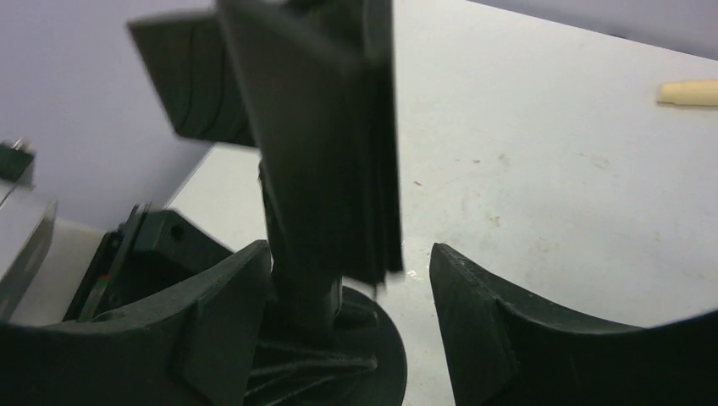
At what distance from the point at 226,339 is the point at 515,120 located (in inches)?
21.92

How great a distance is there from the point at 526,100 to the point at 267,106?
575 mm

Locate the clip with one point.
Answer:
(313, 128)

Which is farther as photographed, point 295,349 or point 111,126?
point 111,126

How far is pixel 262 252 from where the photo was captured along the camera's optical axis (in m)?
0.134

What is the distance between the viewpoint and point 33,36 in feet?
1.571

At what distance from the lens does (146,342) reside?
60mm

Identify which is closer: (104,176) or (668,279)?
(668,279)

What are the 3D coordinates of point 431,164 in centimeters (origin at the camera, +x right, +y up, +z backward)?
(11.6, 5.9, -56.9)

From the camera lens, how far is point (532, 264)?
47.4cm

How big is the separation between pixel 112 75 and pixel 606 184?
741 millimetres

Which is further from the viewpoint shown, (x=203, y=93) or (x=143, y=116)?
(x=143, y=116)

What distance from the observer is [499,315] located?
78mm

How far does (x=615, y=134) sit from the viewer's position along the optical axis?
1.648ft

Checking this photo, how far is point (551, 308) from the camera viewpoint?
0.079 m

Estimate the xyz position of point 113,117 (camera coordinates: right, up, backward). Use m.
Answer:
(-0.401, 0.139, -0.600)

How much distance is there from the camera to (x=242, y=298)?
0.110m

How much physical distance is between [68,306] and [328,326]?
10.5cm
